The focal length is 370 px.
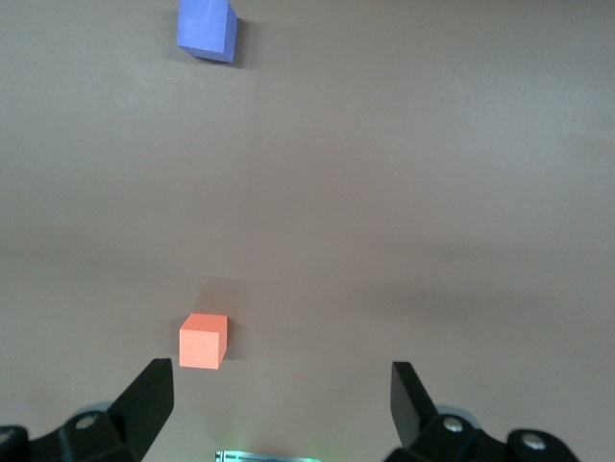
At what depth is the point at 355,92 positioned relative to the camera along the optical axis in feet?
1.756

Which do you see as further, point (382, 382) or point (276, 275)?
point (382, 382)

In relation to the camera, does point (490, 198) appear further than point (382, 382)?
No

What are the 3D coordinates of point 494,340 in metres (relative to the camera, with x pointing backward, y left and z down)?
(-0.627, -0.313, 0.183)

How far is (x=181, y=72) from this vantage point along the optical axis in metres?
0.528

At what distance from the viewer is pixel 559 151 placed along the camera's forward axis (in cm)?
55.5

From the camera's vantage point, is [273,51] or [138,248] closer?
[273,51]

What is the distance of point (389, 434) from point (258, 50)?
0.675 metres

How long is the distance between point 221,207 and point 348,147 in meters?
0.213

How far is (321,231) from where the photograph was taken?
583mm

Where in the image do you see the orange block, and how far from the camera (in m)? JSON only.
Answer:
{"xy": [203, 341], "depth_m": 0.561}

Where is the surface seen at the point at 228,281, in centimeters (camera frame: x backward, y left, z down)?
(-60.1, 13.2, 7.9)

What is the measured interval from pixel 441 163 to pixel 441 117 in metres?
0.066

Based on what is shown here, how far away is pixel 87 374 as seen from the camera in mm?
640

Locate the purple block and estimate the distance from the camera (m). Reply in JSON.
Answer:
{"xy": [207, 29], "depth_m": 0.460}

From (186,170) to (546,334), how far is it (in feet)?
2.122

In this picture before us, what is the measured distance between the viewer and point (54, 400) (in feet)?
2.139

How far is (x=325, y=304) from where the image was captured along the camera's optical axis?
0.611m

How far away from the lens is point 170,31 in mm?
516
